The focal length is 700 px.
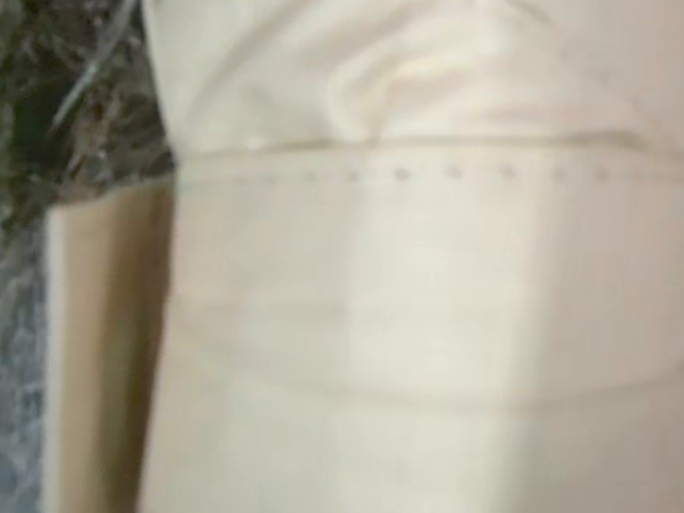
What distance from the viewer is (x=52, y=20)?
4.29 inches

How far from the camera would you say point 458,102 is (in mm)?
59

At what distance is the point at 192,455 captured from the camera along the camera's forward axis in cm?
7.0

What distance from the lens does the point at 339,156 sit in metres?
0.06

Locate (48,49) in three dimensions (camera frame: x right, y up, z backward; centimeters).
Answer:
(-4.1, 2.9, -11.0)

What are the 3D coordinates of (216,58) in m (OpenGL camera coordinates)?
(-0.011, 0.017, -0.067)

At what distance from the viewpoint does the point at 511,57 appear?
0.190ft

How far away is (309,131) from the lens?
6.3 cm

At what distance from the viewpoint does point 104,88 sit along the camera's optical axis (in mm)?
109

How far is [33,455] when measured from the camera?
4.57 inches

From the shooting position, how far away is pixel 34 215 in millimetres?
112
